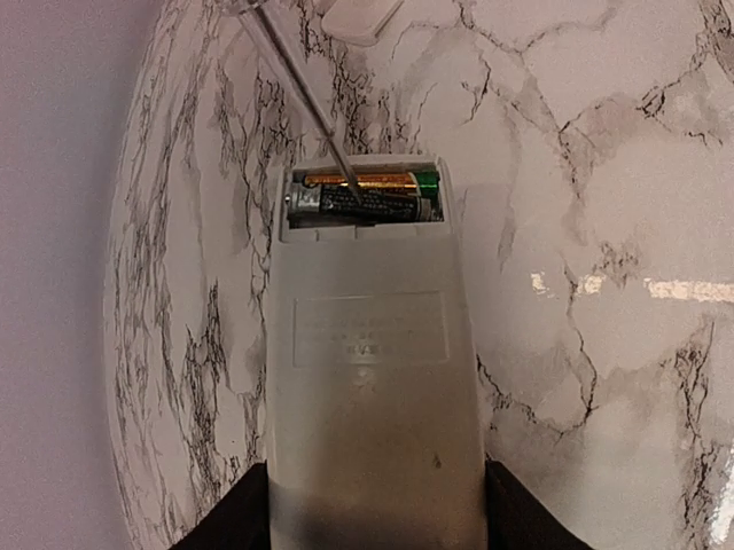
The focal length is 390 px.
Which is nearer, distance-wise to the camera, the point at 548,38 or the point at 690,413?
the point at 690,413

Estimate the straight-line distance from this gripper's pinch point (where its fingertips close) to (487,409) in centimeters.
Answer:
6.2

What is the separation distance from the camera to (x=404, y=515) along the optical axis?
0.255 ft

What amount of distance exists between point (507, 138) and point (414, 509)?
0.131m

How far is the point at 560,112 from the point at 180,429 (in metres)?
0.343

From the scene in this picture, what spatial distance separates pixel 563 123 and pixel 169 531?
482 millimetres

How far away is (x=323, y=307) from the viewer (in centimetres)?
9.7

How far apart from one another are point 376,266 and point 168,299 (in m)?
0.270

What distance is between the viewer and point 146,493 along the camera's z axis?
0.357 meters

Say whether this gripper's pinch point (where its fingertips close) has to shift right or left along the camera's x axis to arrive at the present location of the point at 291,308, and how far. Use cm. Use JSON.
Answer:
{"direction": "left", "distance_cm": 2.2}

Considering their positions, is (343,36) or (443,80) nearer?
(443,80)

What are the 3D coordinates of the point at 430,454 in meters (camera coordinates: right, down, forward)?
(0.013, 0.040, 0.083)

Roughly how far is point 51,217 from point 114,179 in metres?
0.107

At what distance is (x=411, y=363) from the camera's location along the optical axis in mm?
91

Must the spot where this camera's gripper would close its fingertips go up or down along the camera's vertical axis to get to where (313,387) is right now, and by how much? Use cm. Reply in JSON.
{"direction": "up", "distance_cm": 2.8}

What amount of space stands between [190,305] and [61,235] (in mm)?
328

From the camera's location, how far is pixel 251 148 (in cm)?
23.7

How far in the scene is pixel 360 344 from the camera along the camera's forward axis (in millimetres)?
93

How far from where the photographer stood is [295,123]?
212mm

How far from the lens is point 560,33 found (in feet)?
0.402

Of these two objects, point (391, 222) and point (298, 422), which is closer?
point (298, 422)

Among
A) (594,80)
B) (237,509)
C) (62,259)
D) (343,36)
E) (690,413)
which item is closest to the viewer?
(237,509)

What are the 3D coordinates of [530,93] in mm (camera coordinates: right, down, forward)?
(62, -75, 132)

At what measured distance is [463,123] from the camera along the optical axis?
0.149 m

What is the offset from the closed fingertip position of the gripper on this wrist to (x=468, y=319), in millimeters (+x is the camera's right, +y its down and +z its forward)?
(23, -44, 4)

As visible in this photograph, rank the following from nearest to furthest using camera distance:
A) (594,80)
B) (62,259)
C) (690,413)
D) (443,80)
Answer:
(690,413) → (594,80) → (443,80) → (62,259)

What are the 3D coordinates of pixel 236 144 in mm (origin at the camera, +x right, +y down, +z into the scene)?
(-96, -97, 248)
